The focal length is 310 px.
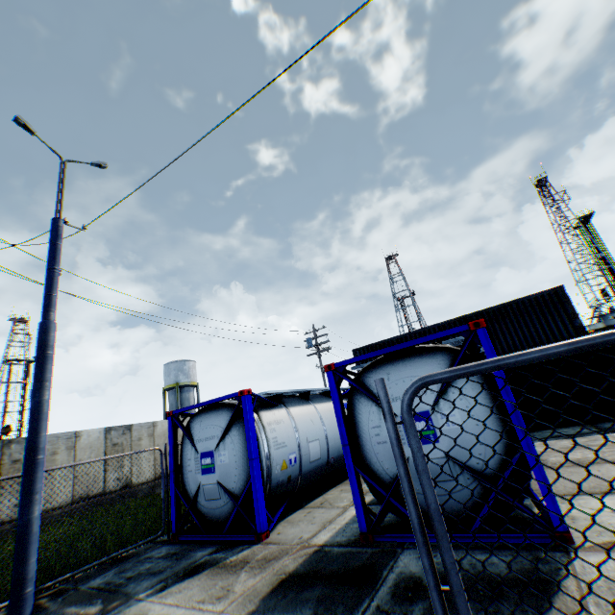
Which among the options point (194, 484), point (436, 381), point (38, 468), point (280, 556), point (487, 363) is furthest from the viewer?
point (194, 484)

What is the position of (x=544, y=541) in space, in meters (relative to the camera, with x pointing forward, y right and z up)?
(4.02, 3.10, -3.06)

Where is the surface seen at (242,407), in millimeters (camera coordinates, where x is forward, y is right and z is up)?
(7148, -1508, -2334)

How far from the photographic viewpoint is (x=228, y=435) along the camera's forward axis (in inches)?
289

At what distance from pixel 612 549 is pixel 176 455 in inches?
335

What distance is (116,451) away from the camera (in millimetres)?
15023

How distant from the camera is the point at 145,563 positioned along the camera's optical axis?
629 centimetres

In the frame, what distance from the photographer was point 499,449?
4.57 m

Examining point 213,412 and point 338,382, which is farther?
point 213,412

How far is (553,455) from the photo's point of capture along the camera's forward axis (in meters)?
7.99

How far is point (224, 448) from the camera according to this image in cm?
725

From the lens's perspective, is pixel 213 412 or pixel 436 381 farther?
pixel 213 412

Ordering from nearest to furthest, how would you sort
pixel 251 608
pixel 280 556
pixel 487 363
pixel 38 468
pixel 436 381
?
pixel 487 363 < pixel 436 381 < pixel 251 608 < pixel 280 556 < pixel 38 468

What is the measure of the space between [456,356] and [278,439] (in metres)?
4.80

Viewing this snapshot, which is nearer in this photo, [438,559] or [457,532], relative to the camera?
[438,559]

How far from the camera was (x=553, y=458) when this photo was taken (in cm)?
767

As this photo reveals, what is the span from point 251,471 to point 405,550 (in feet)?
11.1

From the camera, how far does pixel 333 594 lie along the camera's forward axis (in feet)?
12.6

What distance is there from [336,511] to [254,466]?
2.24 meters

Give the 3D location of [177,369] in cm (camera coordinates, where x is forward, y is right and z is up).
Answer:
(4003, -1695, -807)

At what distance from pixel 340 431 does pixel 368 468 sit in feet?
2.54

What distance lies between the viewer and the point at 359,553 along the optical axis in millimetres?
4801

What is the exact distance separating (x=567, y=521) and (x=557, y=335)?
569 inches
